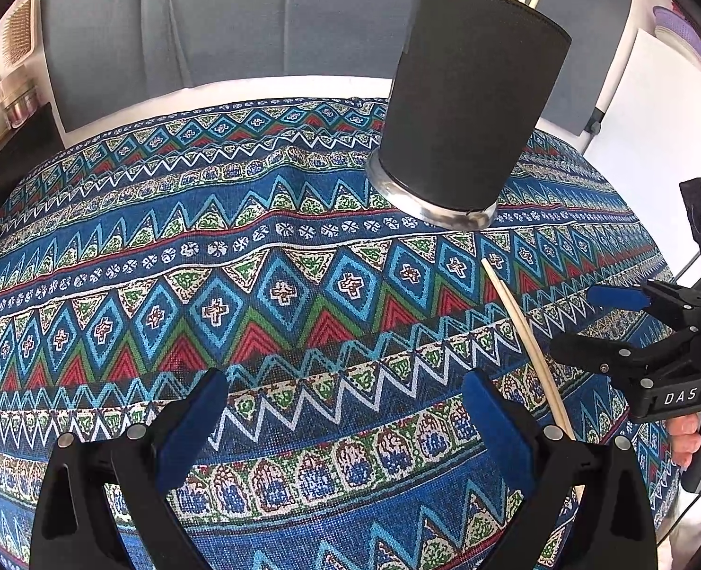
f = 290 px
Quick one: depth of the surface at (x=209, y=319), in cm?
13.4 centimetres
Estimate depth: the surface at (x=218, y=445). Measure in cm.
10.2 centimetres
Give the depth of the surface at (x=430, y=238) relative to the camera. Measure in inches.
7.5 inches
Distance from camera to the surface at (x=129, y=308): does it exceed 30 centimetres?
No
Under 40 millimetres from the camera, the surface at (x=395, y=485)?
No
